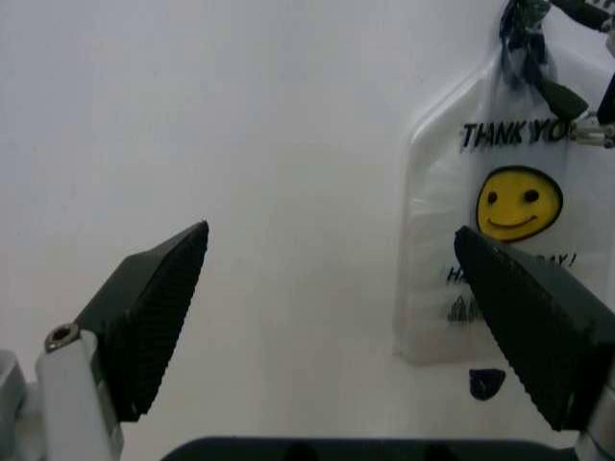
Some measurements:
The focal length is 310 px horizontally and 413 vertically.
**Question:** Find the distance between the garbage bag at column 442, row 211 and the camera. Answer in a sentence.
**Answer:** The garbage bag at column 442, row 211 appears at a camera distance of 444 mm.

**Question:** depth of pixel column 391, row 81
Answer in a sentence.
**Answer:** The camera's distance to pixel column 391, row 81 comes out to 417 mm.

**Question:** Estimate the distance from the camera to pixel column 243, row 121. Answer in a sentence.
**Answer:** The camera is separated from pixel column 243, row 121 by 413 mm.

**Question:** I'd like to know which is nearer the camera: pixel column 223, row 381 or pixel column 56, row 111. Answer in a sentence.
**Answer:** Between pixel column 223, row 381 and pixel column 56, row 111, the lens is nearest to pixel column 56, row 111.

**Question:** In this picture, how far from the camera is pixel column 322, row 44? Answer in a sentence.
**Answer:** The camera's distance to pixel column 322, row 44 comes out to 401 mm.

